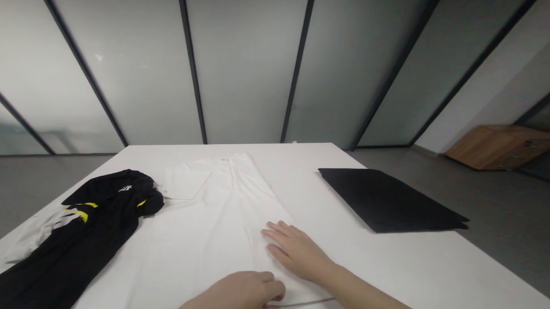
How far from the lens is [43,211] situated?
0.391 metres

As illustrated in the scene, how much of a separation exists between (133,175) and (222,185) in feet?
1.252

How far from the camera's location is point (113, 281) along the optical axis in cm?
28.4

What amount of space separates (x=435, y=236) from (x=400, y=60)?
89.75 inches

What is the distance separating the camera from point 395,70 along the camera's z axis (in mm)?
2166

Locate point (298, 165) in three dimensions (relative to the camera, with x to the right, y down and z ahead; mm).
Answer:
(100, 68, 827)

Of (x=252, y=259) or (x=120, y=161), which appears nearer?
(x=252, y=259)

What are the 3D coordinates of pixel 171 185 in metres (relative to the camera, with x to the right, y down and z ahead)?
(-0.394, 0.158, 0.594)

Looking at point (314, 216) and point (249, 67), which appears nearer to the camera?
point (314, 216)

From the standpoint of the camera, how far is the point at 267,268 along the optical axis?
0.373 m

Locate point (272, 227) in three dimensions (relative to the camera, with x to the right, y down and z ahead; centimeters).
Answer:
(-0.8, 26.6, 47.5)

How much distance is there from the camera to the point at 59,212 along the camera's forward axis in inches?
15.44

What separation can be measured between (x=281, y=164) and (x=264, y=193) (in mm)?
250

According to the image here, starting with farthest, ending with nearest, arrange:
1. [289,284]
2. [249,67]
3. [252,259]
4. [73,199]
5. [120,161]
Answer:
[249,67] → [120,161] → [73,199] → [252,259] → [289,284]

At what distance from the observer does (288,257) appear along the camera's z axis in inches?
14.89

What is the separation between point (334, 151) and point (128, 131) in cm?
234.9

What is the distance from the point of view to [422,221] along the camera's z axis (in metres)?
0.603

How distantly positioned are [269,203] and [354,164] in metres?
0.537

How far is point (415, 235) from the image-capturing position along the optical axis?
1.762ft

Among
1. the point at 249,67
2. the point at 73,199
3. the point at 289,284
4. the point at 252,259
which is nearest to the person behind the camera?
the point at 289,284

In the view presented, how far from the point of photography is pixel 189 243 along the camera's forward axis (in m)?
0.393

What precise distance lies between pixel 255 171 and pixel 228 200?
0.750 ft

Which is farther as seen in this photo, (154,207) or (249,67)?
(249,67)
